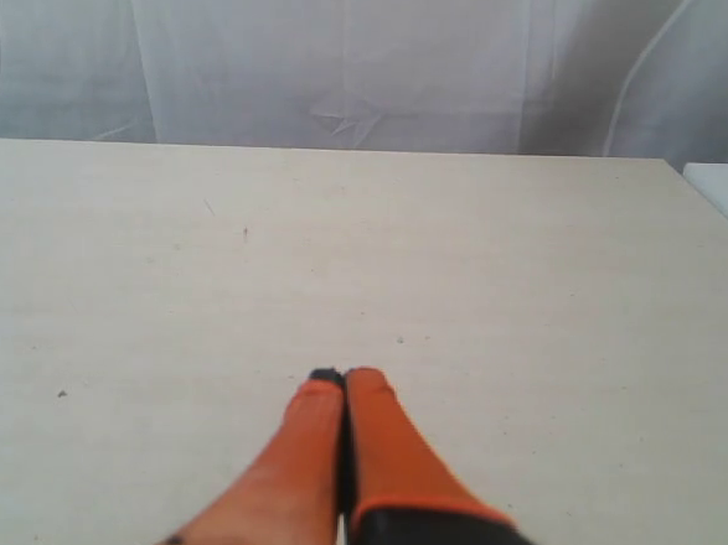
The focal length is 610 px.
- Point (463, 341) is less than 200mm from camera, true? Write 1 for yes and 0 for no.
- 0
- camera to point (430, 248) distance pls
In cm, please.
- Roughly 52.0cm from the viewpoint.
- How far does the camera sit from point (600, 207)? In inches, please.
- Estimated at 23.5in.
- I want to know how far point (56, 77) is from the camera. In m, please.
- Maybe 0.758m.
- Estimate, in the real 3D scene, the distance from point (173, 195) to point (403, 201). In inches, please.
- ~8.7in
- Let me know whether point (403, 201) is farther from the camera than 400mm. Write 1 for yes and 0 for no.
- 1
